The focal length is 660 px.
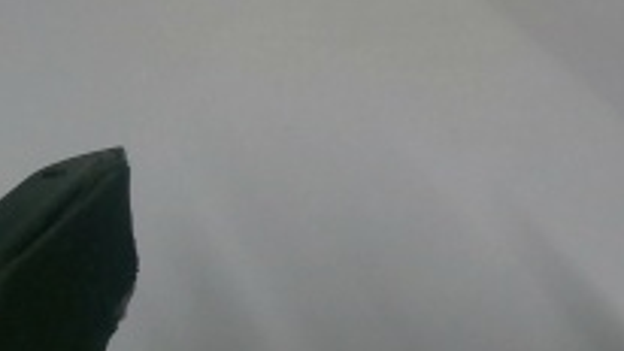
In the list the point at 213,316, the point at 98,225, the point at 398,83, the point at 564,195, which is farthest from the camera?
the point at 398,83

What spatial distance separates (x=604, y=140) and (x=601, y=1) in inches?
2.96

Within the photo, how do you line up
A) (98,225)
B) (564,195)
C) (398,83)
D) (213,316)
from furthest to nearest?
(398,83) → (564,195) → (213,316) → (98,225)

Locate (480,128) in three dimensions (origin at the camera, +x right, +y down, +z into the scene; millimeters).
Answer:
(51, -14, 198)

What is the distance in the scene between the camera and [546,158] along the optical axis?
0.631 feet

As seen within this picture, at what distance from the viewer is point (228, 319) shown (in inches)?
6.11

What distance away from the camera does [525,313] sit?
0.161 m

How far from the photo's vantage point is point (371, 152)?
0.621ft

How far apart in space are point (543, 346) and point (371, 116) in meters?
0.081

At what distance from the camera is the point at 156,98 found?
196 millimetres

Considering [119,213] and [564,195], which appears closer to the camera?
[119,213]

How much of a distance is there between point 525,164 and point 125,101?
11.8 cm

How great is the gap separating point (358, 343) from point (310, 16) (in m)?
0.118

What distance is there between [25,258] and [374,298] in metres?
0.107

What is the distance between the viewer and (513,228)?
176 millimetres

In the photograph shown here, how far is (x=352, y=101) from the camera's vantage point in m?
0.201

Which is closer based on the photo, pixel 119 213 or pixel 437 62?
pixel 119 213

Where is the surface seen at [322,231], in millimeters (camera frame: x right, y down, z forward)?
(3, 14, 172)

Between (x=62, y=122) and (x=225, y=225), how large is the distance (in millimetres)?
58

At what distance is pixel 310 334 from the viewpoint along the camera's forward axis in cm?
15.4

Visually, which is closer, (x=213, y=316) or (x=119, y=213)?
(x=119, y=213)

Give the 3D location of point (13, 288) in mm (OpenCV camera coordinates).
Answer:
(-28, 11, 63)

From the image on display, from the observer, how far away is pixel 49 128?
186mm
